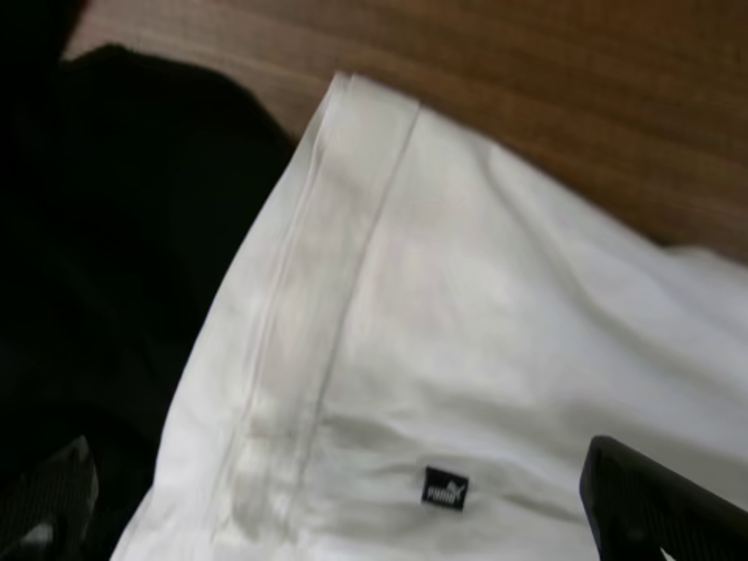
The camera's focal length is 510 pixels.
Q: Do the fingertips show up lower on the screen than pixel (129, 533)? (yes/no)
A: No.
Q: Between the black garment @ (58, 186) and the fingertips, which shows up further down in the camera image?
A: The fingertips.
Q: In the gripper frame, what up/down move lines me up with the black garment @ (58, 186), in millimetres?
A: Up: 27 millimetres.
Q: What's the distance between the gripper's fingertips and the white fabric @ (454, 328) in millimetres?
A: 106 millimetres.
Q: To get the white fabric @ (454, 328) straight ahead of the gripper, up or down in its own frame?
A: Down.
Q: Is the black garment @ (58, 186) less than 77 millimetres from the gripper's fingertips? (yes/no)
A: No.
